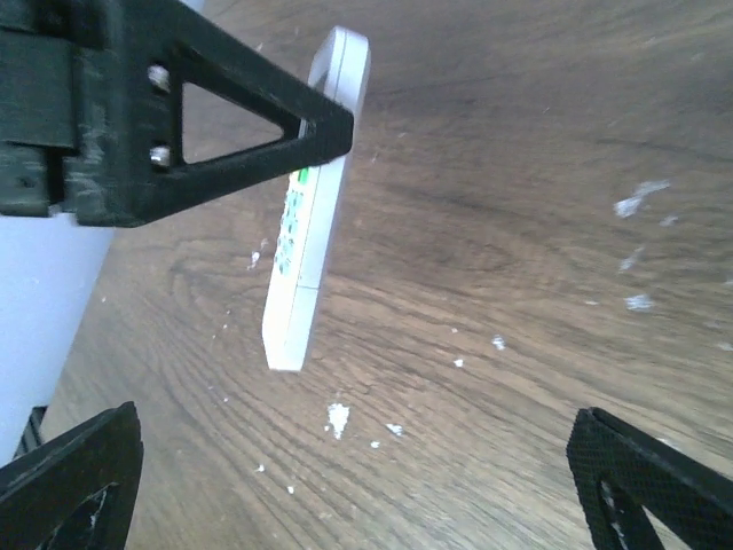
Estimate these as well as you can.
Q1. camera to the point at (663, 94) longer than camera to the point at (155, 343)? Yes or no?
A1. no

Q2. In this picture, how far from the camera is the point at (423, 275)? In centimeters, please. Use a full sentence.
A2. The point at (423, 275) lies at roughly 25.8 cm from the camera.

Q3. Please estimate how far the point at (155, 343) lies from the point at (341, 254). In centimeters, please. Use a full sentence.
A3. The point at (155, 343) and the point at (341, 254) sit about 26.0 cm from each other.

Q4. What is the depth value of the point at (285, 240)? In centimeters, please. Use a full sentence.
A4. Seen from the camera, the point at (285, 240) lies at a depth of 18.2 cm.

